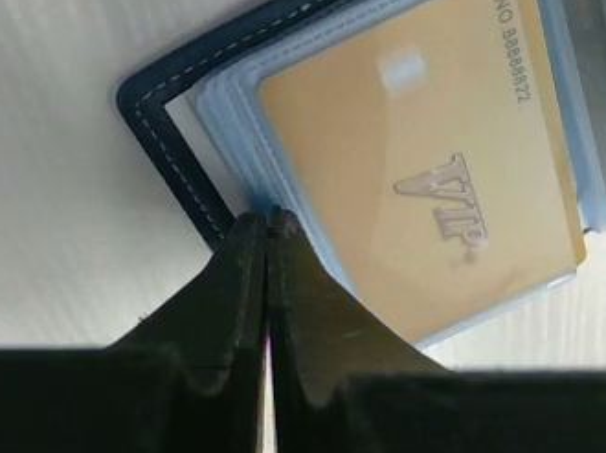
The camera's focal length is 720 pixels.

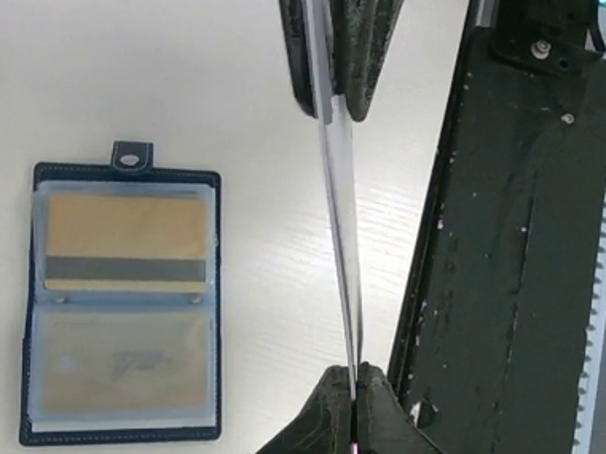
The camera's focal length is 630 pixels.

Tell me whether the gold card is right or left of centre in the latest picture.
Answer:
Left
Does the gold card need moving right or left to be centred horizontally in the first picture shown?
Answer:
Left
